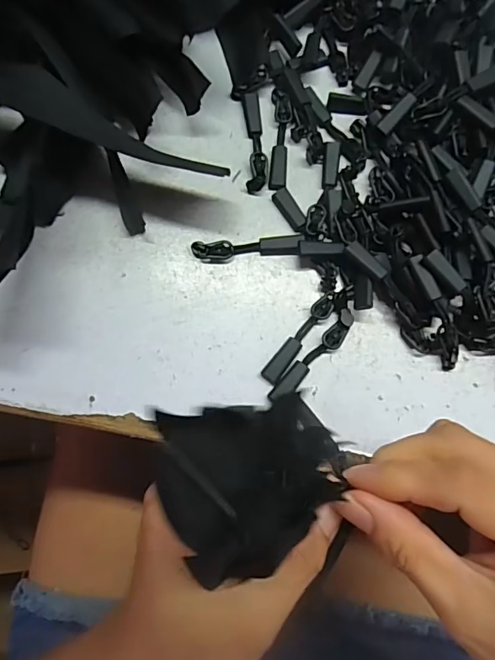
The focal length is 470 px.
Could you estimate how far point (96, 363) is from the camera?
23.9cm

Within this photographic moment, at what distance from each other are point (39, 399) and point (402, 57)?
0.263 metres

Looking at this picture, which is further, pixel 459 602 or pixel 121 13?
pixel 121 13

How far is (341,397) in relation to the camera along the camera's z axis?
23.3cm

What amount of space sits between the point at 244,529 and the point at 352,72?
0.248 metres

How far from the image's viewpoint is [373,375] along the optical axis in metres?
0.235

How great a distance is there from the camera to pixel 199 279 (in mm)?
246

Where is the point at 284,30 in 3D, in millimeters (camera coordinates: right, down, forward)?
(21, -167, 262)

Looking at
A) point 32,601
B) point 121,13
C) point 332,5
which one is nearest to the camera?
point 121,13

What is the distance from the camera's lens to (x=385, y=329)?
239 mm

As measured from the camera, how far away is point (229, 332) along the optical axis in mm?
240

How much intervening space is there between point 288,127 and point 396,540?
0.211 m

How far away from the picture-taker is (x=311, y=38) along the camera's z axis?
264 millimetres

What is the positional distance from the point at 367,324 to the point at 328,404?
4.5cm

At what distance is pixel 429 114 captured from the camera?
245 millimetres

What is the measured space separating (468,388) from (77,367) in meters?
0.196

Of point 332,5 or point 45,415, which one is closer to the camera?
point 45,415

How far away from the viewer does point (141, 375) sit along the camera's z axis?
23.7 cm

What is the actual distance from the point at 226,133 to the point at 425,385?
0.173m

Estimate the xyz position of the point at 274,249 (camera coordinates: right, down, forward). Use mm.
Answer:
(14, -42, 248)

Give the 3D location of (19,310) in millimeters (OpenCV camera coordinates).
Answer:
(-118, -10, 245)

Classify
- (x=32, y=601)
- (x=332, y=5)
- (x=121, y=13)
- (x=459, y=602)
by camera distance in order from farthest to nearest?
(x=32, y=601) → (x=332, y=5) → (x=121, y=13) → (x=459, y=602)
